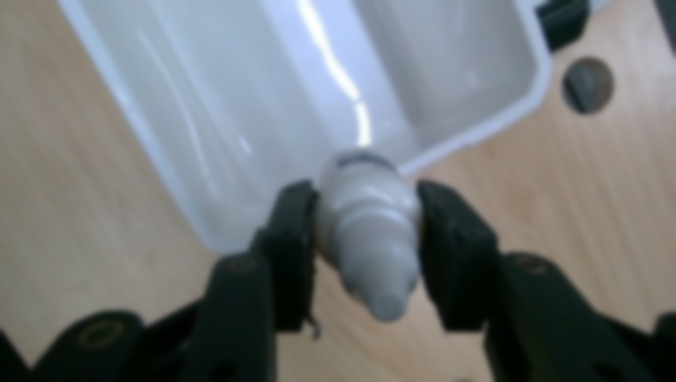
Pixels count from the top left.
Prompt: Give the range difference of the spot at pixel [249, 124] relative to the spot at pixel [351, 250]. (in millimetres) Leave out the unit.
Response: 189

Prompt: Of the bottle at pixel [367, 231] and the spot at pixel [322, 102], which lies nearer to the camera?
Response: bottle at pixel [367, 231]

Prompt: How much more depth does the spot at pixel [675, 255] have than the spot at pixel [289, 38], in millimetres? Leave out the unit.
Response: 57

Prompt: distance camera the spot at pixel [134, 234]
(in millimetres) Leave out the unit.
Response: 265

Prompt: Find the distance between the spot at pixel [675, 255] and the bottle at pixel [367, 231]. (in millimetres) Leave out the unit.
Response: 395

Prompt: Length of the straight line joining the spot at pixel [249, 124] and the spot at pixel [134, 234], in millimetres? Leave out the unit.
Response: 122

